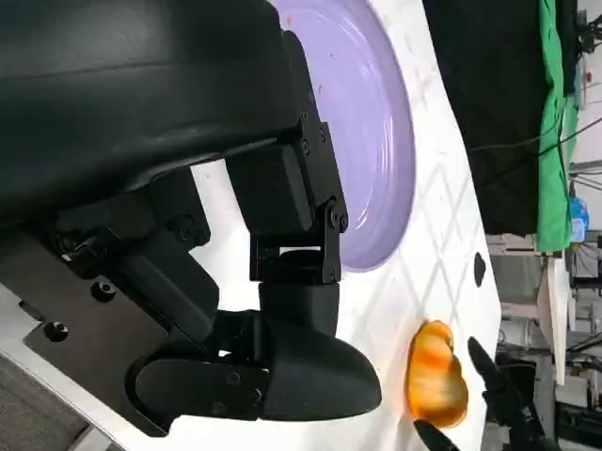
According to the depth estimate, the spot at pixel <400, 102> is 13.0 inches from the camera.
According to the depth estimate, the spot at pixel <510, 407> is 14.0 inches from the camera.
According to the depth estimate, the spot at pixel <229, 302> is 7.9 inches from the camera.
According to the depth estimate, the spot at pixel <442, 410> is 14.3 inches from the camera.
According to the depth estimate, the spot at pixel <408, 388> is 14.8 inches from the camera.
